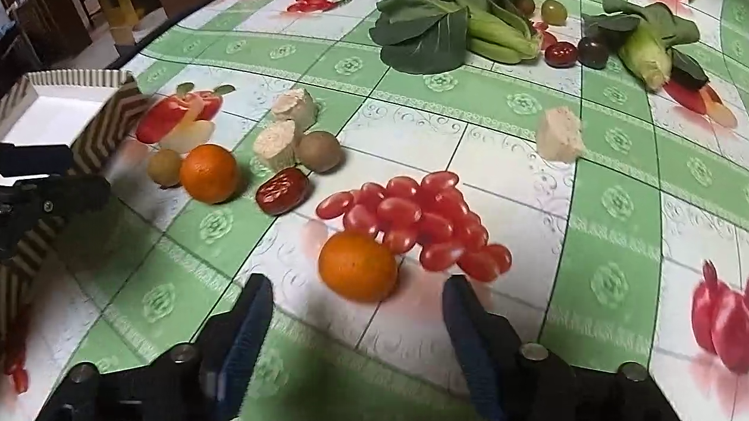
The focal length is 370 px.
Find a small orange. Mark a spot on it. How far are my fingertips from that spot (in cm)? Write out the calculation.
Where the fingertips would meet: pixel (359, 288), depth: about 12.9 cm
Small orange: pixel (357, 267), depth: about 13.2 cm
Forward = object depth - fingertip depth = 13.2 - 12.9 = 0.3 cm
Right of the fingertips: about -0.1 cm
Down from the fingertips: about -0.7 cm
Total distance = sqrt(forward^2 + right^2 + down^2) = sqrt(0.3^2 + (-0.1)^2 + (-0.7)^2) = 0.8 cm
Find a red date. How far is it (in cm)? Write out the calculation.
Location: (285, 192)
Opposite edges: (261, 209), (306, 175)
Span in pixels = sqrt((306 - 261)^2 + (209 - 175)^2) = 56 px
True span: about 2.8 cm
Distance = focal length * true span / span in pixels = 370 * 2.8 / 56 = 18.5 cm
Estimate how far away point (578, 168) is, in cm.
17.6
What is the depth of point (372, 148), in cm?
20.4
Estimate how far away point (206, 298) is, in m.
0.16
